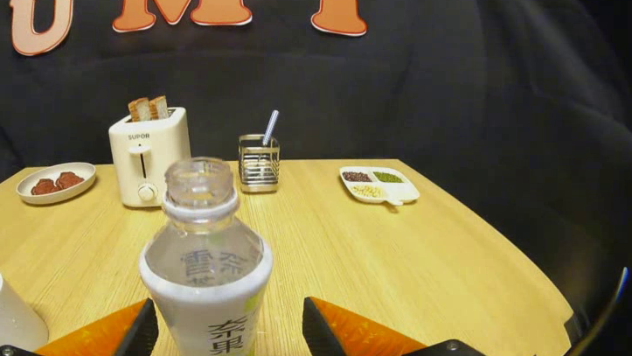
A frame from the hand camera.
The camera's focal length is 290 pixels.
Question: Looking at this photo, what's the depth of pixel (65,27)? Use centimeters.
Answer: 43

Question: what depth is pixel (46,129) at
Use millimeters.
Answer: 526

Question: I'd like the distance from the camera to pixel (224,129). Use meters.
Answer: 0.66

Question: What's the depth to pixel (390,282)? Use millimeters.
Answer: 315

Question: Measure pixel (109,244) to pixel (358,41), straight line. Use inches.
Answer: 29

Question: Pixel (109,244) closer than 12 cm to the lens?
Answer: No

